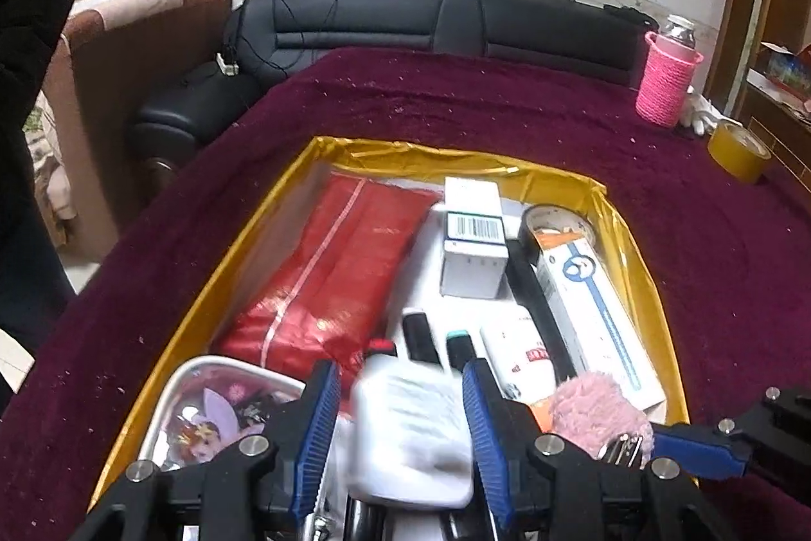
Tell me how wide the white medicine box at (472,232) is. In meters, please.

0.035 meters

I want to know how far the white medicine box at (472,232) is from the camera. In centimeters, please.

21.7 centimeters

